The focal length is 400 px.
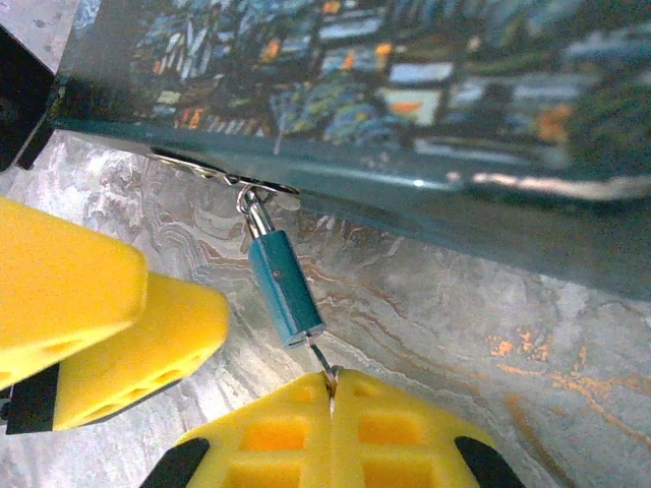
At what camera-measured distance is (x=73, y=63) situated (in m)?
0.131

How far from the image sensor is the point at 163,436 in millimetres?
176

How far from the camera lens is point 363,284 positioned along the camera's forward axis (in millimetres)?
125

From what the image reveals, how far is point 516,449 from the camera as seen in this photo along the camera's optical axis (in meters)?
0.089

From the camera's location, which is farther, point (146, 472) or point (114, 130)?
point (146, 472)

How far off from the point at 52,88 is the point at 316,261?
113mm

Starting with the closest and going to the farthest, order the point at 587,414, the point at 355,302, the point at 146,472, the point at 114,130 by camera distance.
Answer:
the point at 587,414 < the point at 114,130 < the point at 355,302 < the point at 146,472

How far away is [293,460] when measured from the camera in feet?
0.193

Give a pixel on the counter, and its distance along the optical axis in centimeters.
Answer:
(478, 316), 10.1 centimeters

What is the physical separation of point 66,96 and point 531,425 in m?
0.166

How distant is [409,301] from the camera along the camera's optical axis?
11.4 centimetres

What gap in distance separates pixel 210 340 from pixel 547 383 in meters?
0.092

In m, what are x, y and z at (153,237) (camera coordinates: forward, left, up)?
(0.223, 0.098, 0.004)

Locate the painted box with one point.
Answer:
(407, 82)

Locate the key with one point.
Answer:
[322, 362]

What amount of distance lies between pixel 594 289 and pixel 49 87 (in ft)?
0.593

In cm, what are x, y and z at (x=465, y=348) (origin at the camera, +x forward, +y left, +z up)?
(10.1, -3.5, -2.7)

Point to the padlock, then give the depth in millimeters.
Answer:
(287, 288), 90 millimeters

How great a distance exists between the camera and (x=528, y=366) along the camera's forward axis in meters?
0.091

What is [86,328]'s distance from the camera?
0.228ft

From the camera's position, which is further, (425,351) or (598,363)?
(425,351)
